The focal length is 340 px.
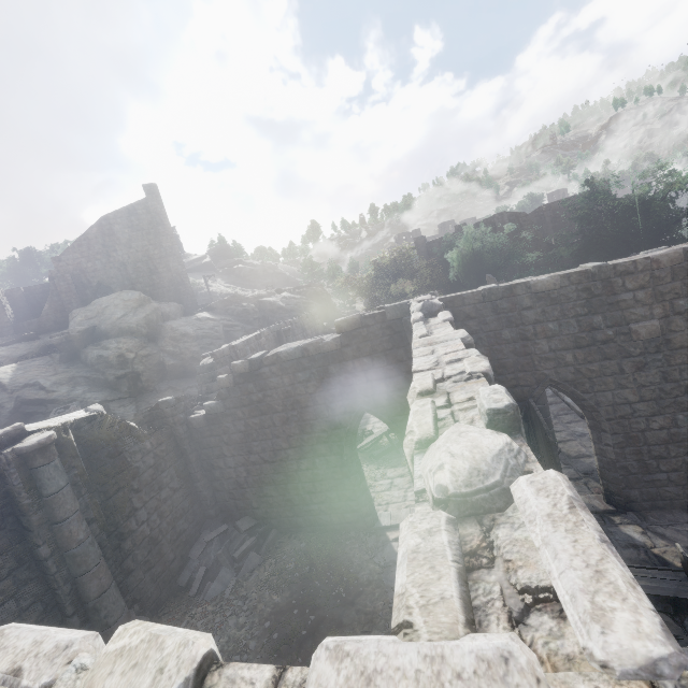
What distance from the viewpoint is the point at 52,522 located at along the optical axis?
764cm

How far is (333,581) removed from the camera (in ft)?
31.8

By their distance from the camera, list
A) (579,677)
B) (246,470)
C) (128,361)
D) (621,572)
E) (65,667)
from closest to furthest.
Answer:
(579,677) → (621,572) → (65,667) → (246,470) → (128,361)

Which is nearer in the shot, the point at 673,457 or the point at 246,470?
the point at 673,457

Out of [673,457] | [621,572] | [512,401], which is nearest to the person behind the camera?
[621,572]

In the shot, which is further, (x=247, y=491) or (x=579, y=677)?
(x=247, y=491)

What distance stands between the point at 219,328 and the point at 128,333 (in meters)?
6.87

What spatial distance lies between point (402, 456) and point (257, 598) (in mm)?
8104

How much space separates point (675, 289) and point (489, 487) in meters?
10.1

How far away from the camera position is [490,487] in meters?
1.50

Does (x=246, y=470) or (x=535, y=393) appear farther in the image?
(x=246, y=470)

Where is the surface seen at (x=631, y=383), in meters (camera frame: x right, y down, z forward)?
(7.39, 1.01, 8.84)

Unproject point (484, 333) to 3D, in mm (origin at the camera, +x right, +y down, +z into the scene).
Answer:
(3817, -278, 9359)

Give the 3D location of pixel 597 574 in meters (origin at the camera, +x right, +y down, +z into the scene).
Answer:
(0.74, 0.67, 1.00)

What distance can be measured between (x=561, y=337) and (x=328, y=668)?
9.91 m

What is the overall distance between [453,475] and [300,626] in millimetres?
9572

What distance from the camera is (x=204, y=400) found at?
14477 millimetres

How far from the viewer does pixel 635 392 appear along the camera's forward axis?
29.1ft

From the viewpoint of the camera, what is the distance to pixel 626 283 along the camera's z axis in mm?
8375

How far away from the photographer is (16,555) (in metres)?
7.16

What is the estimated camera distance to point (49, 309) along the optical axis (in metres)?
30.7

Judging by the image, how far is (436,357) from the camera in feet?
12.7

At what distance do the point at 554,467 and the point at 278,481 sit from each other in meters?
8.34
